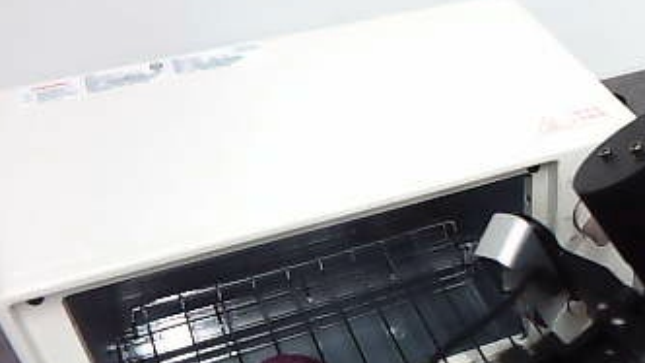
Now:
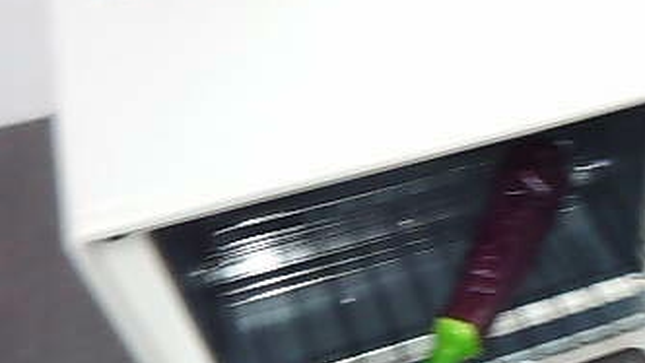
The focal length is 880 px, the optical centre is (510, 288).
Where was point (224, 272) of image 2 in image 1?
[140, 350]
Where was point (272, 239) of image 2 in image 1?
[187, 318]
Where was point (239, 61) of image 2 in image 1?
[150, 152]
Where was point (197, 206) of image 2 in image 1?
[113, 270]
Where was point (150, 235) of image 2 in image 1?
[69, 301]
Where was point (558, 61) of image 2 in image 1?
[428, 144]
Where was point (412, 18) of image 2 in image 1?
[304, 114]
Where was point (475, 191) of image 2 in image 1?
[374, 270]
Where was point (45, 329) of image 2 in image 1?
out of view
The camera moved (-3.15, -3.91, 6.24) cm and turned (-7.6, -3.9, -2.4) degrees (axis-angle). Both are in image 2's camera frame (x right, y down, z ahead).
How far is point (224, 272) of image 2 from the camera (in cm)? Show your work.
Same point in image 1: (140, 350)
Lens distortion: small
Corrected for the turn = (140, 350) rotated by (7.6, 3.9, 2.4) degrees = (209, 219)
Shift in y = 219 − 272 = -53 px
Pixels from centre = 219 − 288 = -69 px
Depth = (focal length × move down − pixels from centre × move ahead) / shift = (880 × (-3.91) − (-69) × 6.24) / (-53) = (-3440.8 − (-430.56)) / (-53) = -3010.24 / (-53) = 56.8 cm
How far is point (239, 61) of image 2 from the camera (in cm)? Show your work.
Same point in image 1: (150, 152)
Lens distortion: small
Corrected for the turn = (150, 152) rotated by (7.6, 3.9, 2.4) degrees = (217, 20)
Shift in y = 20 − 61 = -41 px
Pixels from centre = 20 − 288 = -268 px
Depth = (focal length × move down − pixels from centre × move ahead) / shift = (880 × (-3.91) − (-268) × 6.24) / (-41) = (-3440.8 − (-1672.32)) / (-41) = -1768.48 / (-41) = 43.1 cm
